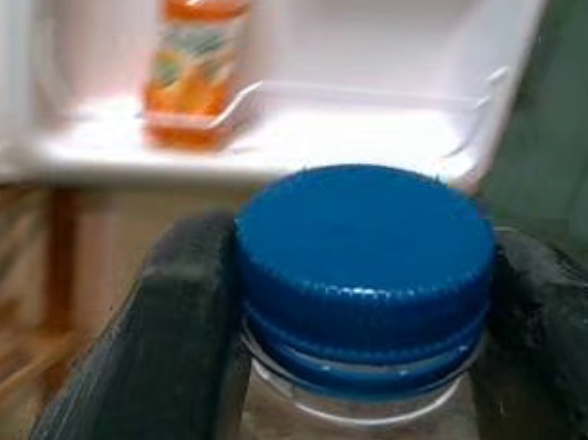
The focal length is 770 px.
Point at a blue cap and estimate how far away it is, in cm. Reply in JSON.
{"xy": [364, 260], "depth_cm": 7.8}
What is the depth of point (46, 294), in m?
0.623
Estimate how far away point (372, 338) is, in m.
0.074
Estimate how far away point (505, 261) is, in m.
0.081
